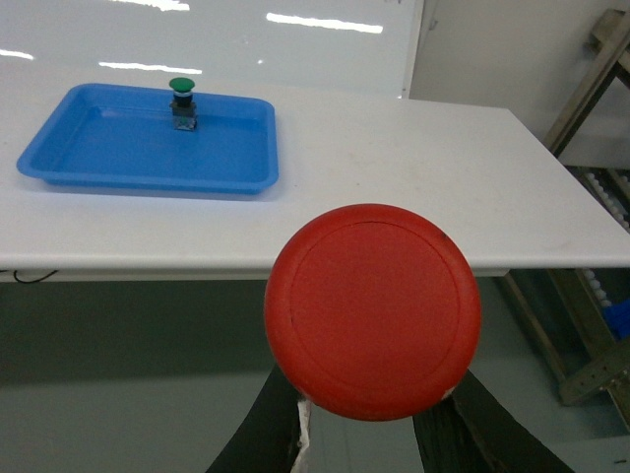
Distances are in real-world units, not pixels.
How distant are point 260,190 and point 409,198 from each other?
0.236m

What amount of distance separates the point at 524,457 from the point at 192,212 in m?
0.523

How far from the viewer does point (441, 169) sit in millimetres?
721

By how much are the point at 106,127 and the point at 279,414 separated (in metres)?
0.691

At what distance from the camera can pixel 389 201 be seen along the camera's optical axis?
0.625 meters

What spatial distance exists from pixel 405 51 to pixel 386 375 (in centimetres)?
95.8

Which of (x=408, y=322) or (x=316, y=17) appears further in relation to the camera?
(x=316, y=17)

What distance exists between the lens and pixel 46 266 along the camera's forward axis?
449 mm

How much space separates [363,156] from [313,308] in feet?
2.175

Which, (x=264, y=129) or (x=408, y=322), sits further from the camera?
(x=264, y=129)

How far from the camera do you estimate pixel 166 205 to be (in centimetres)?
53.4

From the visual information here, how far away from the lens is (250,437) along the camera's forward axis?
0.206ft

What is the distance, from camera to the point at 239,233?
52.2cm

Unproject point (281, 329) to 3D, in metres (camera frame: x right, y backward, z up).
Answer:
(-0.008, -0.066, -0.014)

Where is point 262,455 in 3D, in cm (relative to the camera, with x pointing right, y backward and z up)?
(-1.0, -5.9, -3.1)

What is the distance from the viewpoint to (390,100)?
2.887 ft

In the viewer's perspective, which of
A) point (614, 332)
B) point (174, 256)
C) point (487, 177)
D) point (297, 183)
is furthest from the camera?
point (614, 332)

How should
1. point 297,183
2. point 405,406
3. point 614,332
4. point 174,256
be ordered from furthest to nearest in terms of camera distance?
1. point 614,332
2. point 297,183
3. point 174,256
4. point 405,406

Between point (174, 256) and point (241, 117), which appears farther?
point (241, 117)

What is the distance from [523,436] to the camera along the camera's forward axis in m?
0.065

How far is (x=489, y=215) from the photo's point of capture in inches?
25.72

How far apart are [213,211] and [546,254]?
0.500 meters

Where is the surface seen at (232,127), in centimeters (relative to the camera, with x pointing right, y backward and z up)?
(-16.2, -68.2, 20.4)
